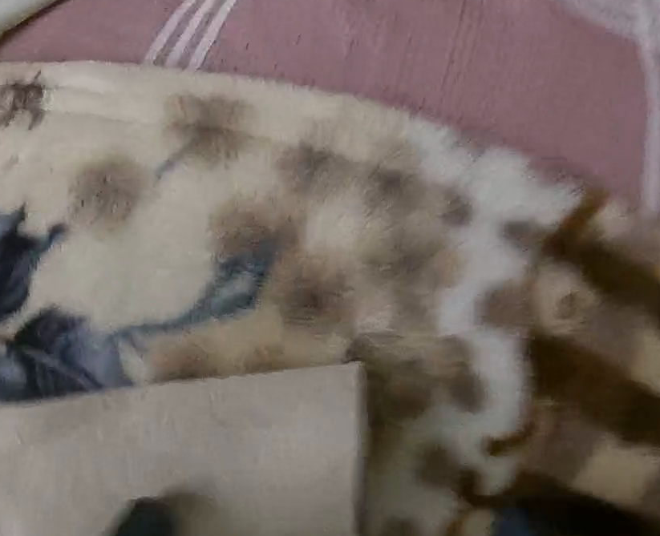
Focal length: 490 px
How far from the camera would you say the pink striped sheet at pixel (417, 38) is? 13.0 cm
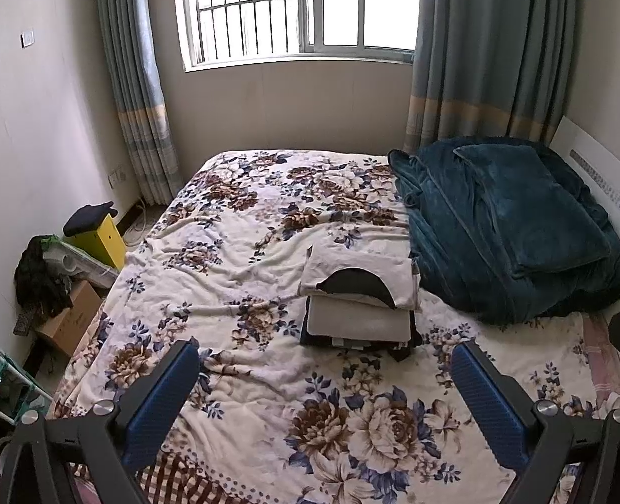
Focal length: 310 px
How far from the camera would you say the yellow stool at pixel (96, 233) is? 121.5 cm
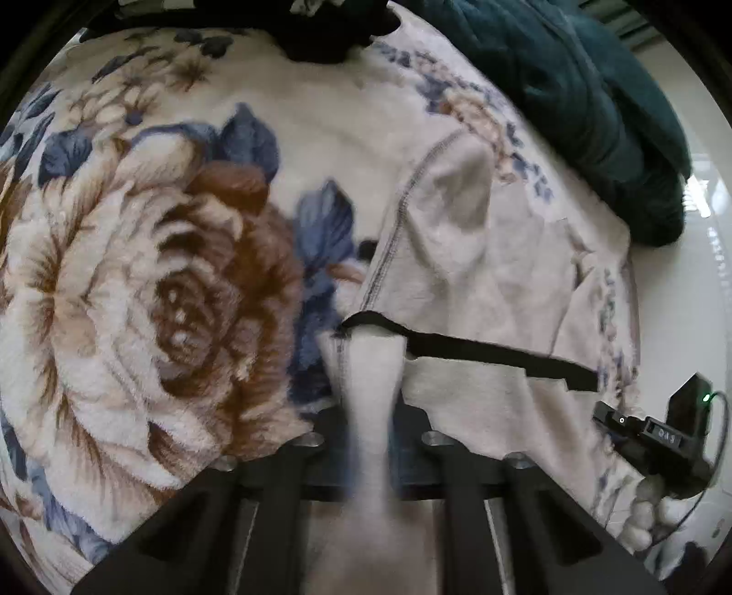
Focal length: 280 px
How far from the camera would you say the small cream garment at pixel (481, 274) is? 17.0 cm
